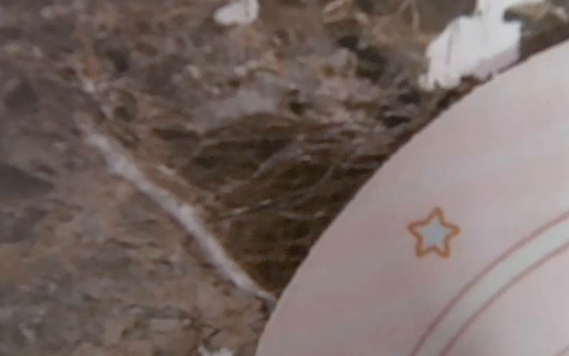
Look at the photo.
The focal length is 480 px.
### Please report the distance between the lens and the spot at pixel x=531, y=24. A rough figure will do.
0.06 meters

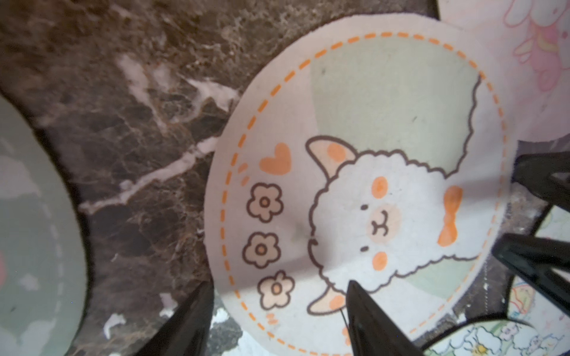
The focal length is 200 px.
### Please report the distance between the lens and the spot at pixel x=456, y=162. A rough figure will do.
0.11 meters

